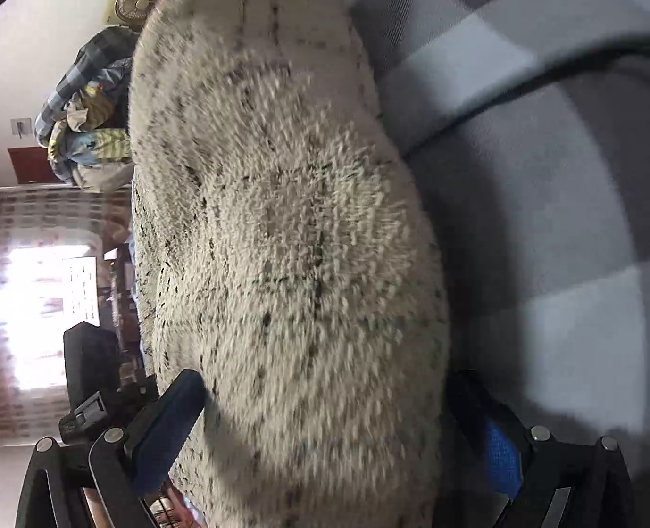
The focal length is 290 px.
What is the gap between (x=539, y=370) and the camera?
2.51 inches

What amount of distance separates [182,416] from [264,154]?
88mm

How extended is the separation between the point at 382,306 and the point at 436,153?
57 millimetres

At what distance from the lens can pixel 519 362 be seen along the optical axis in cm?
6.9

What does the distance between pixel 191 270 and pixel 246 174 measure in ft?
0.147

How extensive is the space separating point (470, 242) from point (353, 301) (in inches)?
1.73

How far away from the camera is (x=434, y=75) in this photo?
7.8cm

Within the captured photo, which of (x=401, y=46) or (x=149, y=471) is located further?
(x=401, y=46)

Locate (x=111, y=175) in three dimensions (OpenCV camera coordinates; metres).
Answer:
(-1.157, -0.514, 1.223)

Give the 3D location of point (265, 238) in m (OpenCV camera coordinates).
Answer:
(-0.016, -0.007, 0.076)

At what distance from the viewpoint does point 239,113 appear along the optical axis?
3.03 inches

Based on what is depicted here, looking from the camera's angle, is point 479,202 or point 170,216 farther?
point 170,216

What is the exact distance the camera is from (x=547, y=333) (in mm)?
63

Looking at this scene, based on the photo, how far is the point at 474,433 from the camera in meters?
0.070

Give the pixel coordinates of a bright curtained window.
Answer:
[38,314]

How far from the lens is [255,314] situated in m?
0.075

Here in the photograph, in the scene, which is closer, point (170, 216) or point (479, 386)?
point (479, 386)

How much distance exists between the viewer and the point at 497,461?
0.186ft
